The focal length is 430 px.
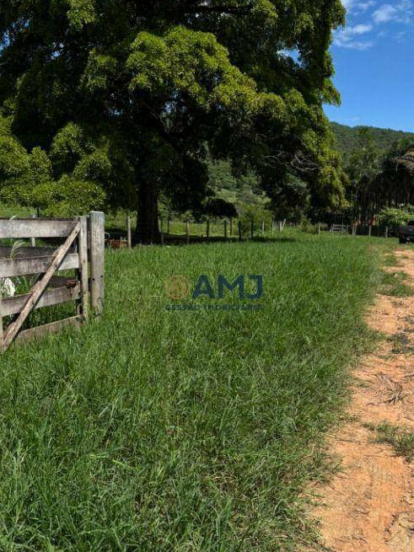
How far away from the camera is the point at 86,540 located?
173 centimetres

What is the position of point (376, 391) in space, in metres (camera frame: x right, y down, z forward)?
(1.55, 1.06, 3.98)

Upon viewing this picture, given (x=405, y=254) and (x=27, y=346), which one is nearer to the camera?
(x=27, y=346)

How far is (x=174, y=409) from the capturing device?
9.55 feet

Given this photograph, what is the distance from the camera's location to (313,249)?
13.9 m

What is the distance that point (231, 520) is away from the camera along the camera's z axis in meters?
2.14

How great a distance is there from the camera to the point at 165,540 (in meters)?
1.83

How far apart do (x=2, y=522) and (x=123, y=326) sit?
271cm

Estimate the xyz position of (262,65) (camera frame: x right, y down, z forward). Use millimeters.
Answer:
(2111, -8016, 16399)

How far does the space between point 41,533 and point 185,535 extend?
0.61 metres

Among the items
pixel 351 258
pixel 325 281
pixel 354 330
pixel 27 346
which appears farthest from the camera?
pixel 351 258

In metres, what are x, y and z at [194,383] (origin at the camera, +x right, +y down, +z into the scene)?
(-0.10, 0.83, 3.31)

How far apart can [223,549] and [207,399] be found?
1.29 metres

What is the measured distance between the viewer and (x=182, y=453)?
2439mm

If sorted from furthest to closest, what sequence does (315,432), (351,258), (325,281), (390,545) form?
(351,258)
(325,281)
(315,432)
(390,545)

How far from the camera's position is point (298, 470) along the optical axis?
263cm

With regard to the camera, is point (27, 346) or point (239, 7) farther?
point (239, 7)

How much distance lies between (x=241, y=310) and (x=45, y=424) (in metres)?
3.11

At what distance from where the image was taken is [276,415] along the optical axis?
3.08m

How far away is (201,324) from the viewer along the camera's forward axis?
15.2 ft

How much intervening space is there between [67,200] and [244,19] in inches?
368

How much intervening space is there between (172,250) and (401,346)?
7.05 metres

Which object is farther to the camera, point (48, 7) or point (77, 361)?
point (48, 7)
